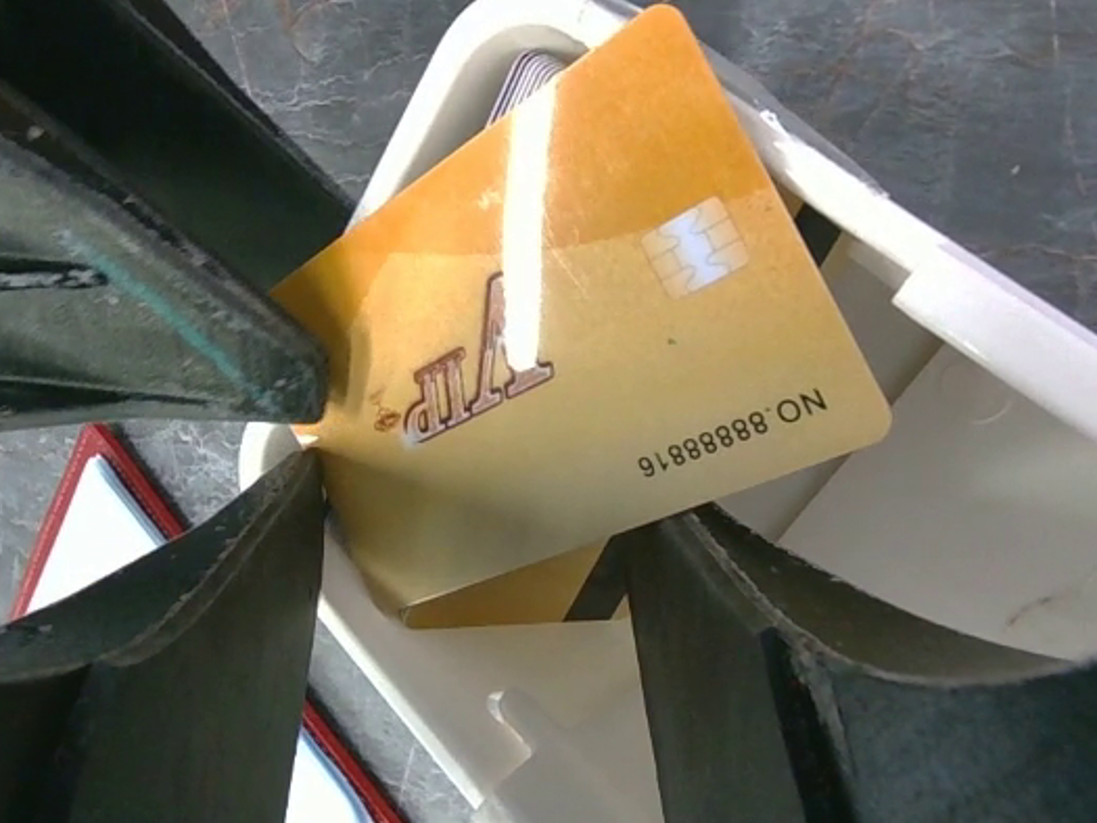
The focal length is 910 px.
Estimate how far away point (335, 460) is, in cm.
14.0
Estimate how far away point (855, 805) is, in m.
0.059
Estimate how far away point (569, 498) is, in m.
0.119
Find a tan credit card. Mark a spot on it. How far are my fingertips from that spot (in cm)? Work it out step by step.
Where the fingertips would meet: pixel (472, 468), depth ≈ 15.0 cm
Tan credit card: pixel (569, 312), depth ≈ 11.1 cm
Ahead = object depth − fingertip depth = 11.1 − 15.0 = -3.9 cm
Right of the fingertips ≈ 1.2 cm
Down from the fingertips ≈ -2.3 cm
Distance = √(ahead² + right² + down²) = √((-3.9)² + 1.2² + (-2.3)²) = 4.7 cm
